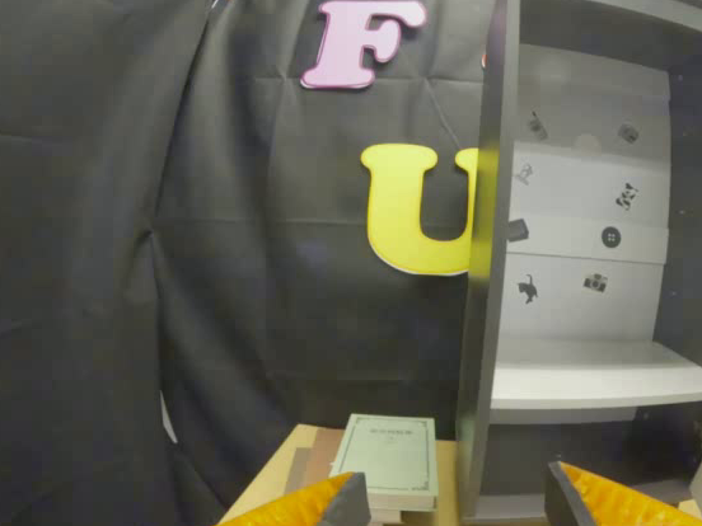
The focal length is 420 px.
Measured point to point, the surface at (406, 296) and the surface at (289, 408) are 46 cm apart.
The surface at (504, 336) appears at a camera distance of 70 cm.
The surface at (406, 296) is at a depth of 91 cm.
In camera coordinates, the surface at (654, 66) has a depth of 56 cm.
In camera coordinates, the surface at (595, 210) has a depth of 65 cm.
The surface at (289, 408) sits 99 cm from the camera.
